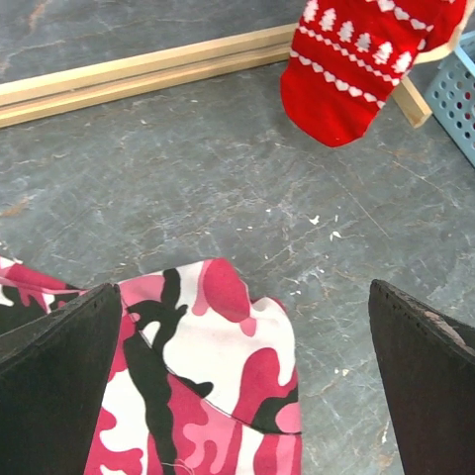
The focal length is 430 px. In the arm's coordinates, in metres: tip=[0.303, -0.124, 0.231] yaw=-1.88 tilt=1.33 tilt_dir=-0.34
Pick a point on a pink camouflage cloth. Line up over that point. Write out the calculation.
Pink camouflage cloth: at (209, 367)
Going straight down, the gripper lands at: (209, 372)
Gap right in the picture ≈ -0.001 m
Gap up in the picture ≈ 0.004 m
Picture right, in the arm's axes = (cos(yaw), sin(yaw)) = (cos(-1.88), sin(-1.88)) = (-0.304, -0.953)
Picture up, in the arm's axes = (-sin(yaw), cos(yaw)) = (0.953, -0.304)
Move = gap right × picture right + gap up × picture up = -0.001 × (-0.304, -0.953) + 0.004 × (0.953, -0.304) = (0.004, 0.000) m
Target = tip + move = (0.303, -0.124) + (0.004, 0.000) = (0.307, -0.124) m
Distance to move = √(0.004² + 0.000²) = 0.004 m
Lined up to begin with (within 0.02 m)? 0.004 < 0.02, so yes
